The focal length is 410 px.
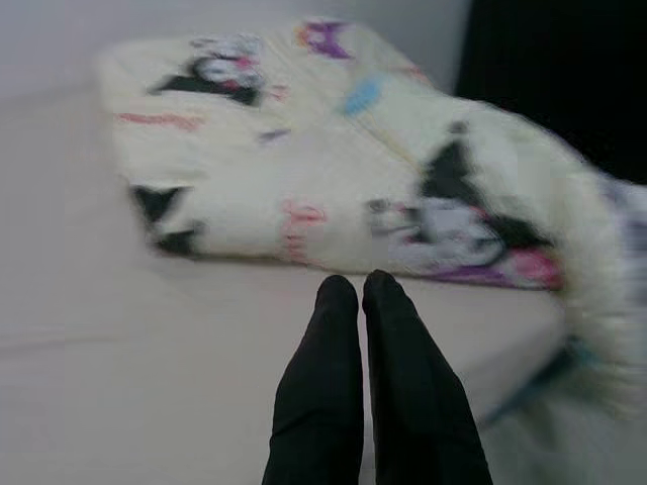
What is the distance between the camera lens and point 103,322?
0.485 m

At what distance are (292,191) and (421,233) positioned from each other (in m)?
0.159

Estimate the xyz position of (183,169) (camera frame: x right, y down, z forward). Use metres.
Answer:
(-0.207, -0.104, 0.594)

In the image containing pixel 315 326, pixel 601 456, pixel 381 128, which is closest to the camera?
pixel 315 326

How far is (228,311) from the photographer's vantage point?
49.3cm

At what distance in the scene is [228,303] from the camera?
500 millimetres

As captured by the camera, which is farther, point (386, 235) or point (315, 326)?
point (386, 235)

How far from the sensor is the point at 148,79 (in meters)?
0.779

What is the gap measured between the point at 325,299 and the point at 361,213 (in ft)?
1.294

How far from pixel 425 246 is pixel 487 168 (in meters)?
0.121

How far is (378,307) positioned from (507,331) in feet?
1.496

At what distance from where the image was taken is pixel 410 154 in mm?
533

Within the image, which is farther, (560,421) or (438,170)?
(560,421)

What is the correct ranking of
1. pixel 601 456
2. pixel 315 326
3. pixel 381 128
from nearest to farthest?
pixel 315 326 → pixel 381 128 → pixel 601 456

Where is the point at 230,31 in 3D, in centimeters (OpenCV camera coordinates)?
(-22.0, -48.3, 94.1)

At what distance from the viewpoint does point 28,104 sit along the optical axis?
2.729ft

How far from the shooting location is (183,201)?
510 millimetres

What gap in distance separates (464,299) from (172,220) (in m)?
0.378

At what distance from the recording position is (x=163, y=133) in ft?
2.232

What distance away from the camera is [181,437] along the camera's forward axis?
0.403 metres

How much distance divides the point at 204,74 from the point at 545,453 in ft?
3.234

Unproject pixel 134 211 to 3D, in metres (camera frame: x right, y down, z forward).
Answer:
(-0.283, -0.044, 0.605)

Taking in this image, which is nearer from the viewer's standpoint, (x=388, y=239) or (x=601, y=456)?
(x=388, y=239)
